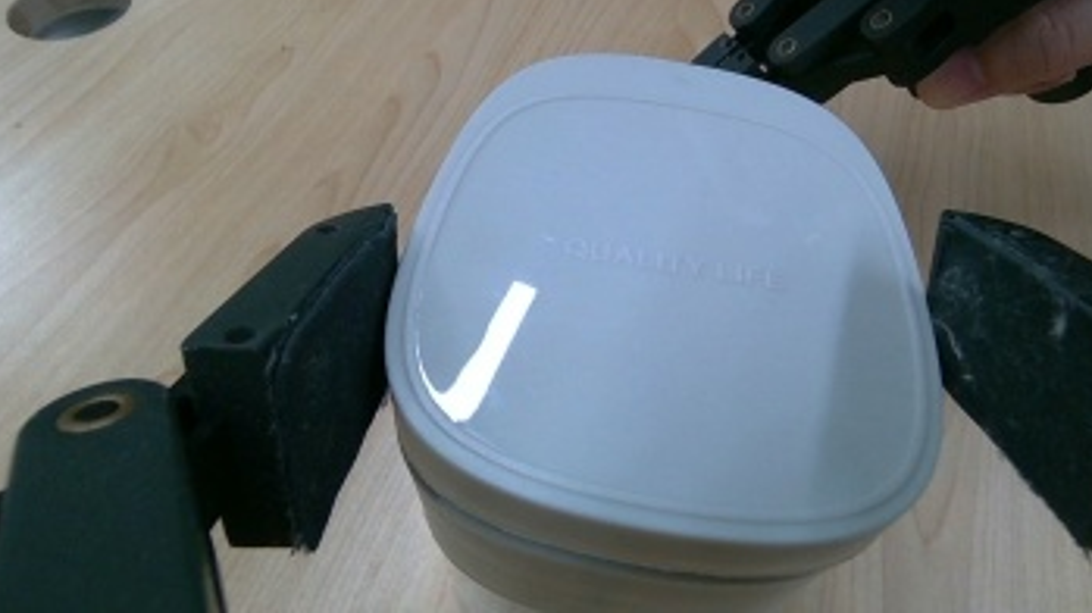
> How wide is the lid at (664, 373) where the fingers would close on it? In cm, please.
My estimate is 6.9 cm.
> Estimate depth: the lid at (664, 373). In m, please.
Close to 0.081 m.
